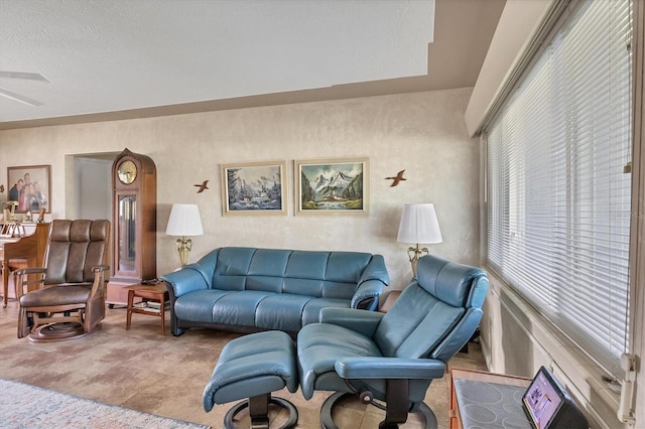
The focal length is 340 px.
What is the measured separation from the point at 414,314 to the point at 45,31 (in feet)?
9.94

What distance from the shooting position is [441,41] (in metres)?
2.51

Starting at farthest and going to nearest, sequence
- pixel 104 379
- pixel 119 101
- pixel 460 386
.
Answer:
pixel 119 101 → pixel 104 379 → pixel 460 386

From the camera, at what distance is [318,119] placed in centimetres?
396

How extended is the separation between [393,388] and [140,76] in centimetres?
310

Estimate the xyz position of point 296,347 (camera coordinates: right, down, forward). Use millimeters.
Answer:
(-168, 871, 2191)

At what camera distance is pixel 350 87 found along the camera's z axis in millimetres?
3457

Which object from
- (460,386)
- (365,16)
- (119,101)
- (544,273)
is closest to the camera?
(460,386)

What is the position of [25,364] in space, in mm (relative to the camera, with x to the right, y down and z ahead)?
(-2511, 1266, 2842)

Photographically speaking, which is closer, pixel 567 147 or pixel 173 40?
pixel 567 147

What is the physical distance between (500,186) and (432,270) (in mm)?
1052

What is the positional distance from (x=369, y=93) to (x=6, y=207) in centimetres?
574

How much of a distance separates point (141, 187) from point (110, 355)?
218 cm

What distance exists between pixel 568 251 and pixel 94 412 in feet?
9.22

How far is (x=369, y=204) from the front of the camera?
12.5 ft

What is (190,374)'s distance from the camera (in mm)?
2695

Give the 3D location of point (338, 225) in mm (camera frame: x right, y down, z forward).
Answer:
(183, 124, 3934)

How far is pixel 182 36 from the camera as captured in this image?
86.8 inches

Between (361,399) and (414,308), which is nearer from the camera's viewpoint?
(361,399)

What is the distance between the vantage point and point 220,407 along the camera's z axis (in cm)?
224

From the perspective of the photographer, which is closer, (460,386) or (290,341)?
(460,386)

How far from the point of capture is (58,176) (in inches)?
203

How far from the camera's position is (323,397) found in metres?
2.38
